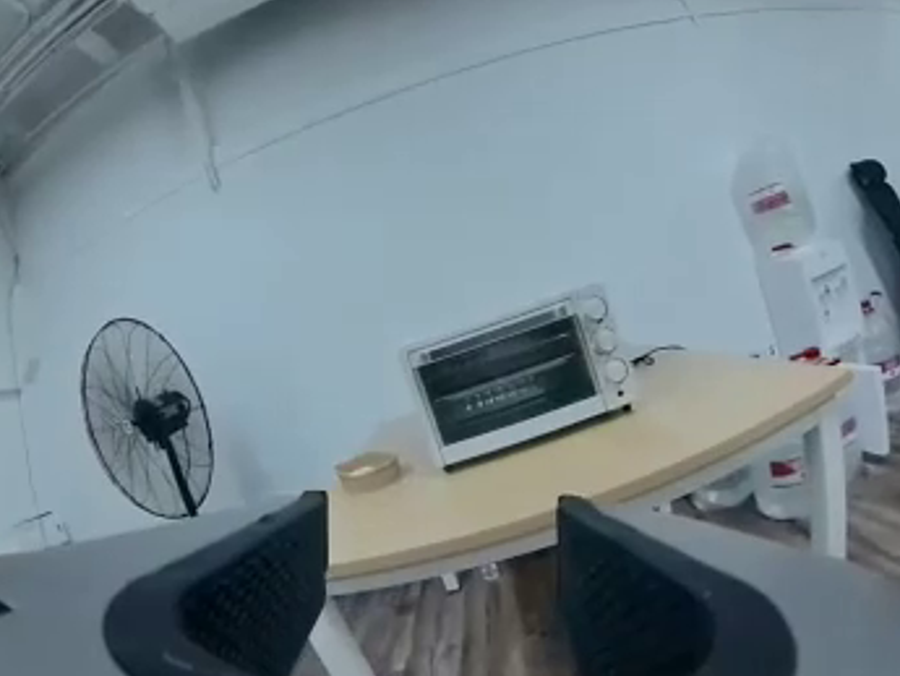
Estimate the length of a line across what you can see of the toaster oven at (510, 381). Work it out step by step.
Real size: about 40.1 cm
Endpoints: (425, 411), (620, 343)
Size in pixels = sqrt((620 - 425)^2 + (411 - 343)^2) = 207 px
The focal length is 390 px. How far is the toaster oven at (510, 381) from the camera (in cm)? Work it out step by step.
Distance = focal length * real size / size in pixels = 390 * 40.1 / 207 = 75.6 cm
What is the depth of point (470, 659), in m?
1.031
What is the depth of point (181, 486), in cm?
132.1
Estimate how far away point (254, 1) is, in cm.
161.1
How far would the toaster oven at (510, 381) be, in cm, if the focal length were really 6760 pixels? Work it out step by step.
Distance = focal length * real size / size in pixels = 6760 * 40.1 / 207 = 1309.5 cm
